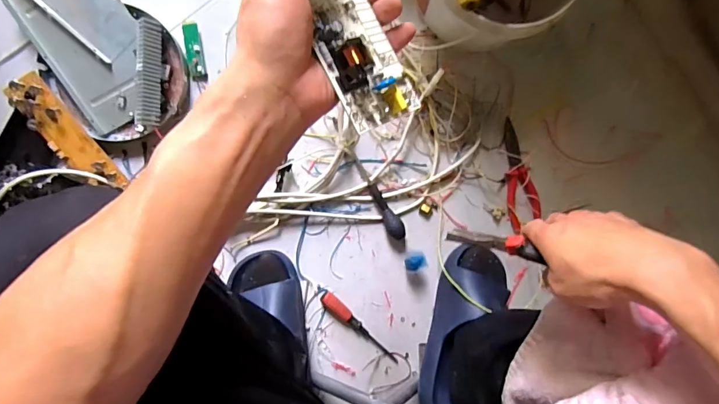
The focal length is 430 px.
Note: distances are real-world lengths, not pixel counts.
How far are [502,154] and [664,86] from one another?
309 millimetres

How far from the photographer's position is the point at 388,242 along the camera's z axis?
2.379ft

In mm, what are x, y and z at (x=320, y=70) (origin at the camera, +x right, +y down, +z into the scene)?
(-25, -85, 281)

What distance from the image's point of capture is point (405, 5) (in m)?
0.707

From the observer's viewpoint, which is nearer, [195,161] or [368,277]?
[195,161]

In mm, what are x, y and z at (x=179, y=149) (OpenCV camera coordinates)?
(-101, -29, 248)

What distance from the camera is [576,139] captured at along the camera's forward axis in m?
0.737

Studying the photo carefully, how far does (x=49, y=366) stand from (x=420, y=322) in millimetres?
593

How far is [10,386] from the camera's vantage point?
0.673 feet

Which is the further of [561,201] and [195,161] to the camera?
[561,201]

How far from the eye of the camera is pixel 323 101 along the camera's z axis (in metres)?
0.280

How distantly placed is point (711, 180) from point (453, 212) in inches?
18.95

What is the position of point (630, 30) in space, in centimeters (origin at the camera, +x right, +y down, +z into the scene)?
(47.5, -30.1, 73.5)

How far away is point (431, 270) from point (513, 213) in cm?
17.2

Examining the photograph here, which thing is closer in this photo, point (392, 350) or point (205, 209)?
point (205, 209)

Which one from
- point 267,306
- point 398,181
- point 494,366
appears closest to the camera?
point 494,366

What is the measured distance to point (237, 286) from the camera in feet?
2.229

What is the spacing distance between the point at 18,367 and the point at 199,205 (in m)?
0.108

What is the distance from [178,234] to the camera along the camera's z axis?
0.242 meters

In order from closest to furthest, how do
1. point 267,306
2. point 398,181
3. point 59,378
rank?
point 59,378 → point 267,306 → point 398,181

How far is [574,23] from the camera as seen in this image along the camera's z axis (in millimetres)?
721

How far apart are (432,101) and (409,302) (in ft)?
1.101

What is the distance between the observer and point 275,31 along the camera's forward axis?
249 millimetres
